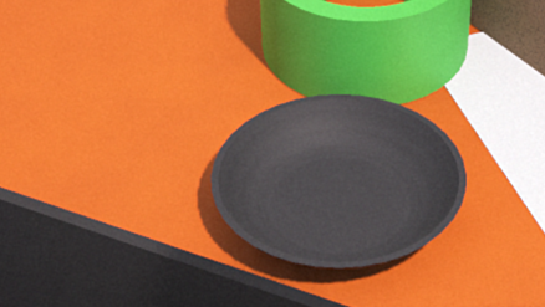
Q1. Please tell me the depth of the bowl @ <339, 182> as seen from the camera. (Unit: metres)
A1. 0.656m.

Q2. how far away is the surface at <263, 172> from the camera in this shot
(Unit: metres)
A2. 0.658m.

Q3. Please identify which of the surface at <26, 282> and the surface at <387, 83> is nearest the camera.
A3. The surface at <26, 282>.

